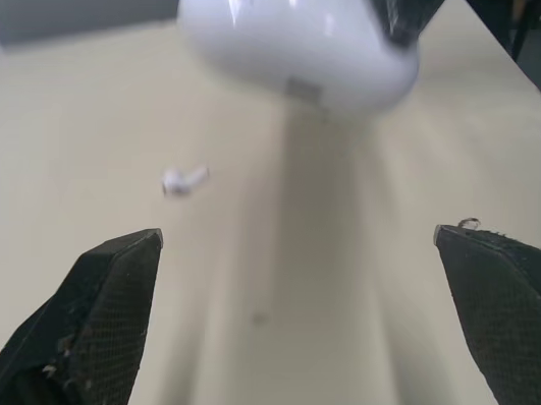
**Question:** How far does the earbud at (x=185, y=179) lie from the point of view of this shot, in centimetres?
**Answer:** From the lens, the earbud at (x=185, y=179) is about 26.0 centimetres away.

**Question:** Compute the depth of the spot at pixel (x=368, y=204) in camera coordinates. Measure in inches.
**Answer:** Relative to the camera, the spot at pixel (x=368, y=204) sits at a depth of 8.5 inches.

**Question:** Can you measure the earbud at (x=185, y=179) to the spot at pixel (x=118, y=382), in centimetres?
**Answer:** As the crow flies, the earbud at (x=185, y=179) to the spot at pixel (x=118, y=382) is 19.8 centimetres.

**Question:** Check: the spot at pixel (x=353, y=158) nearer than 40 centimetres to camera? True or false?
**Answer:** true

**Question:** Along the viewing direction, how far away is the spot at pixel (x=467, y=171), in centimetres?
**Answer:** The spot at pixel (x=467, y=171) sits 22.3 centimetres from the camera.

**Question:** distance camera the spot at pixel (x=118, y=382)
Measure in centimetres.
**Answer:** From the lens, the spot at pixel (x=118, y=382) is about 7.0 centimetres away.

